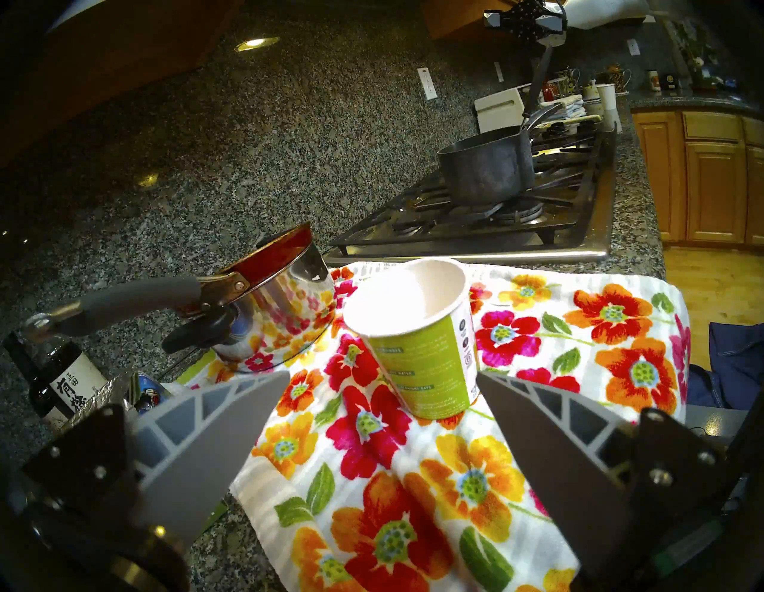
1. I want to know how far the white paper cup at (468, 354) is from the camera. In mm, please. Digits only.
184
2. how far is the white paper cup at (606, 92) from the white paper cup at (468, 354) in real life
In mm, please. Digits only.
1505
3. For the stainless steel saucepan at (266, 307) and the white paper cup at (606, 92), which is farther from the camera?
white paper cup
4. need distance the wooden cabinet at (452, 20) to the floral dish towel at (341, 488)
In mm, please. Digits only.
1352
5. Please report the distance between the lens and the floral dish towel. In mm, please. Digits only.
187
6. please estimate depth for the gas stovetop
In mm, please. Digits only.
336
